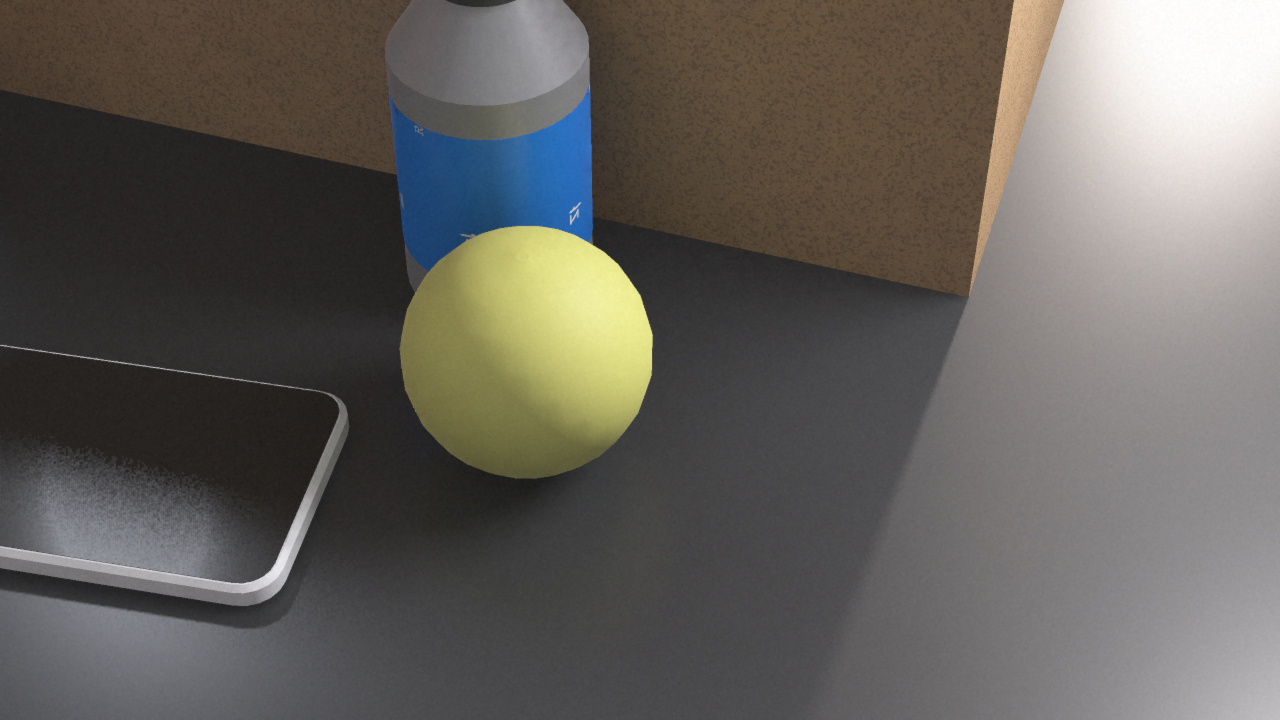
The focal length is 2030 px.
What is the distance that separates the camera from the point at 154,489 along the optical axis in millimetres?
536

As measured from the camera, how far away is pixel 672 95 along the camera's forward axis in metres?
0.59

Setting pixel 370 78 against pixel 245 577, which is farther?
pixel 370 78

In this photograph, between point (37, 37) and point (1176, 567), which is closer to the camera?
point (1176, 567)

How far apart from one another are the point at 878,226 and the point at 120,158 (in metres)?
0.24

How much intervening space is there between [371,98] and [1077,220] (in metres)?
0.22

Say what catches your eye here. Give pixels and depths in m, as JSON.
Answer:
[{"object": "ball", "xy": [526, 352], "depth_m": 0.504}]

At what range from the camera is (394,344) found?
58.8cm

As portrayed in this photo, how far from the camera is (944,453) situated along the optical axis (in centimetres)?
55.7

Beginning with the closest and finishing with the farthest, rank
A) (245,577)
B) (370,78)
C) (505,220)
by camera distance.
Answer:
(245,577) < (505,220) < (370,78)

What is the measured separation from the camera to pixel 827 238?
23.85 inches

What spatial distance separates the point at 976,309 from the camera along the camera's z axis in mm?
600

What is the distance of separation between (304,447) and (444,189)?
8.1 centimetres

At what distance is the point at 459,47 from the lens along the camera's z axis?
0.54m

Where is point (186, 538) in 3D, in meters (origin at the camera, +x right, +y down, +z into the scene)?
(-0.117, 0.046, 0.523)

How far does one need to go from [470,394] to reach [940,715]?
0.14 metres

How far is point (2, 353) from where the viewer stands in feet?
1.88

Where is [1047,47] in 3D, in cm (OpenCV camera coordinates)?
(13.8, -10.6, 68.9)
